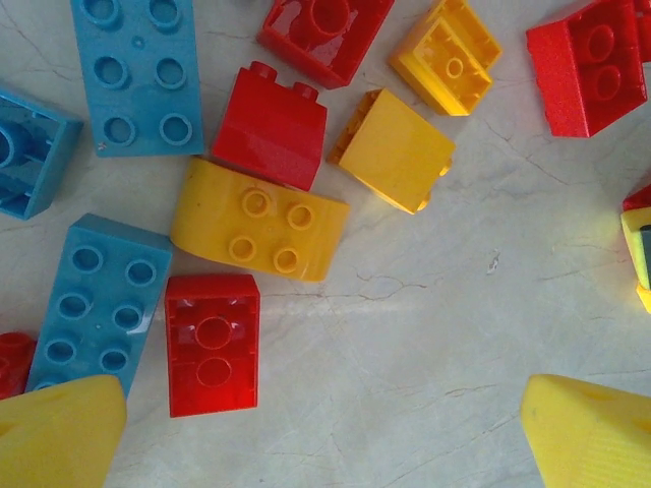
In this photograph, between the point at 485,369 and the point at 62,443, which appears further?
the point at 485,369

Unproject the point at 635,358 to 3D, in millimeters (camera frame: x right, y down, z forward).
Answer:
(198, 71, 248)

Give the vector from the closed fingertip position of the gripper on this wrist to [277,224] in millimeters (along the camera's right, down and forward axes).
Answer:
(-16, -43, 46)

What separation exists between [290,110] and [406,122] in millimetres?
45

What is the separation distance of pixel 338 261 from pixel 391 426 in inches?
3.86

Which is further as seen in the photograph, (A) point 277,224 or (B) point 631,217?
(B) point 631,217

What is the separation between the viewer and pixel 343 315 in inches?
7.05

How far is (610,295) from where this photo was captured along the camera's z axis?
0.741 feet

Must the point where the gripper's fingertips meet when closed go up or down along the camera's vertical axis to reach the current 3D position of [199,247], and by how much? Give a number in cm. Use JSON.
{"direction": "up", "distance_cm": 3.4}

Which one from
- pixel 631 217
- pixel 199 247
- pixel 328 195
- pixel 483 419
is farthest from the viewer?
pixel 483 419

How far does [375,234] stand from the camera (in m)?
0.17

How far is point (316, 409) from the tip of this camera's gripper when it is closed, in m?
0.11

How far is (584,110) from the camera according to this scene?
15.7 centimetres

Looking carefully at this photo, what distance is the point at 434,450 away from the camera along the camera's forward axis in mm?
220

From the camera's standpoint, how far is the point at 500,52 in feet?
0.49

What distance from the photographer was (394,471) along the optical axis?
21.6cm

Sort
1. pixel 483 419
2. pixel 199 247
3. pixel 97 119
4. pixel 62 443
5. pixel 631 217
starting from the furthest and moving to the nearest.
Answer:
pixel 483 419, pixel 631 217, pixel 199 247, pixel 97 119, pixel 62 443

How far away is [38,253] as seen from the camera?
0.451ft

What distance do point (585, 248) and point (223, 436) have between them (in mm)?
205

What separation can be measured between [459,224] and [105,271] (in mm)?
145

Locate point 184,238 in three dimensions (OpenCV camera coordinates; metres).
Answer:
(-0.047, -0.002, 0.138)

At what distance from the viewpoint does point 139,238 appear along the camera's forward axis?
0.13 meters

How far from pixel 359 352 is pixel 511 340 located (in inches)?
3.46

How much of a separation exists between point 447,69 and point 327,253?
0.08m

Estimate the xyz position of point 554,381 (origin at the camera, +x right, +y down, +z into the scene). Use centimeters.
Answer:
(5.0, 2.9, 8.3)

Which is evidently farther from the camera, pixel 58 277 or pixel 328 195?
pixel 328 195

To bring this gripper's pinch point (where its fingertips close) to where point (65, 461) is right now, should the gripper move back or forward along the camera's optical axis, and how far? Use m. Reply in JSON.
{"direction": "back", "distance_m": 0.019}
